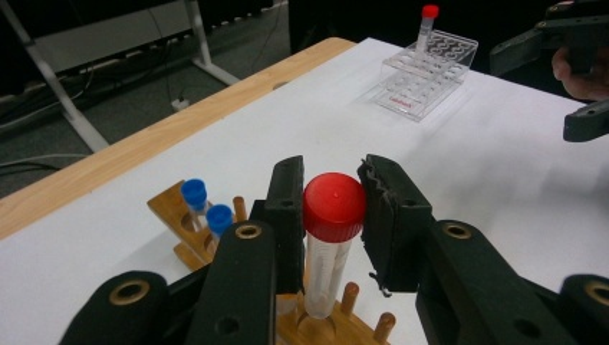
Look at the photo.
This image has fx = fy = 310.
Can you estimate how far point (45, 216) is from the red-capped tube located at (328, 252) (mm)? Roughly is fine. Say it as you would aloud.
Four hundred twenty-four millimetres
Looking at this photo, is the red-capped tube located at (328, 252) or point (49, 286) farther from where the picture was taken?
Point (49, 286)
Point (45, 216) or point (295, 306), farther from camera?
Point (45, 216)
